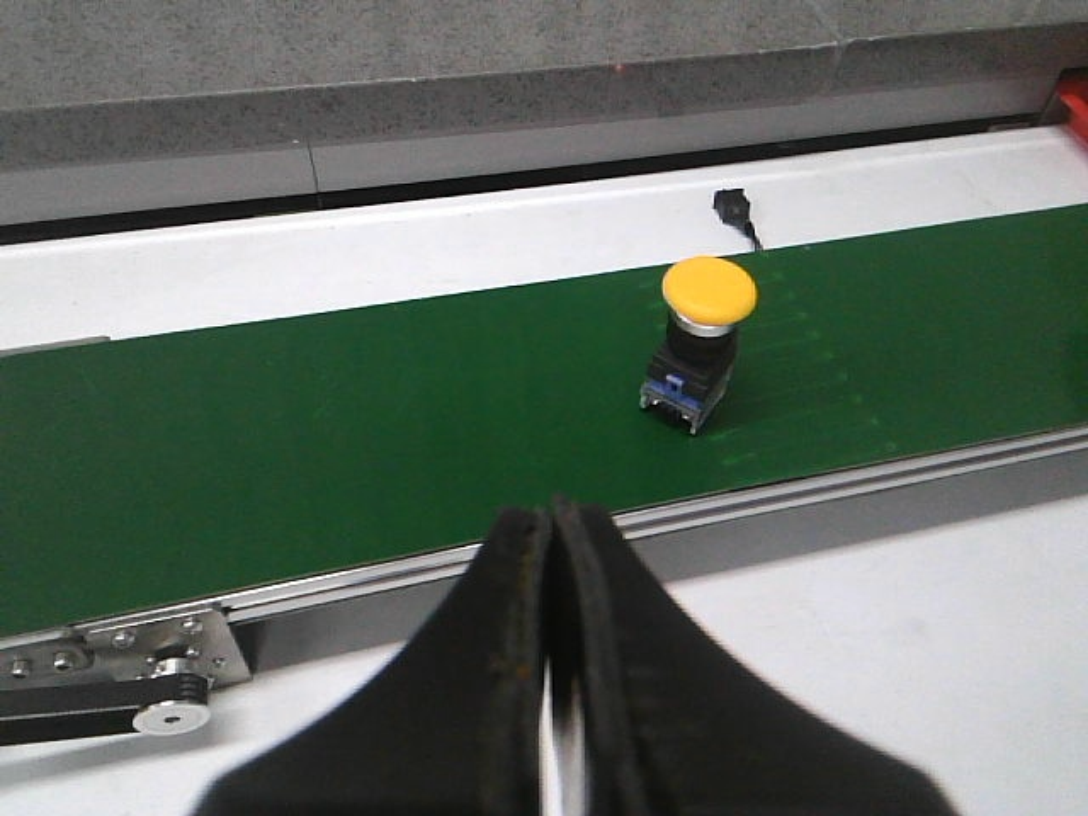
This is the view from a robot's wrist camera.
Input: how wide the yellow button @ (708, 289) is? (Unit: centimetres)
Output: about 4cm
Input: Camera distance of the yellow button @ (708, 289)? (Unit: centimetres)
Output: about 33cm
